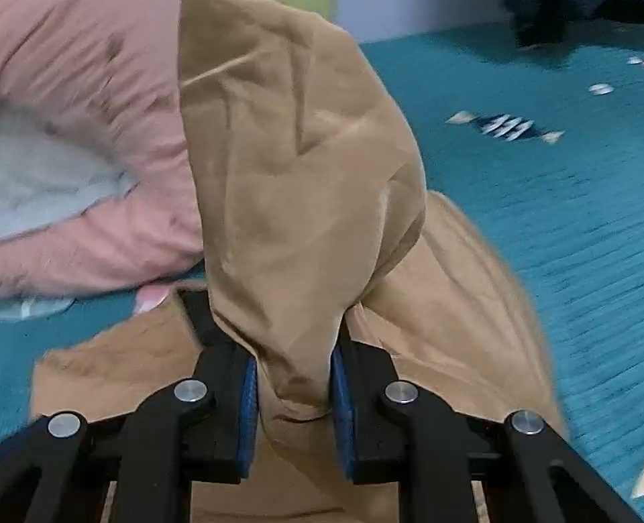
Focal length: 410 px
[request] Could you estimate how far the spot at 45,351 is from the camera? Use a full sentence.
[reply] The spot at 45,351 lies at roughly 45.9cm from the camera.
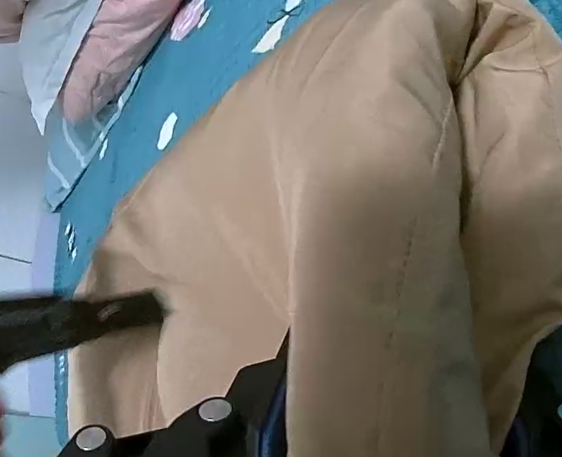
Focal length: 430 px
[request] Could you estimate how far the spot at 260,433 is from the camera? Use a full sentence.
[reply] The spot at 260,433 lies at roughly 7.6cm from the camera.
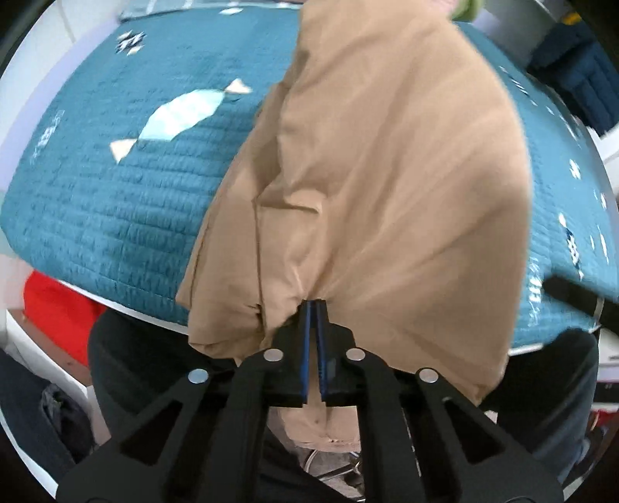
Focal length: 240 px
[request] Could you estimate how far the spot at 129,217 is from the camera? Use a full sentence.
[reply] The spot at 129,217 lies at roughly 16.8cm from the camera.
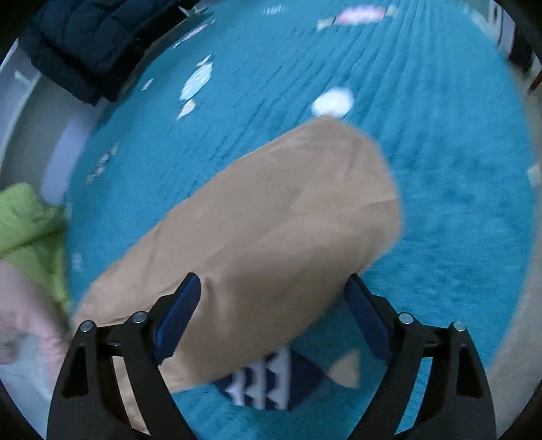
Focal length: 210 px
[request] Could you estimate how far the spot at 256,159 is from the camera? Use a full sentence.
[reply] The spot at 256,159 lies at roughly 17.7cm from the camera.
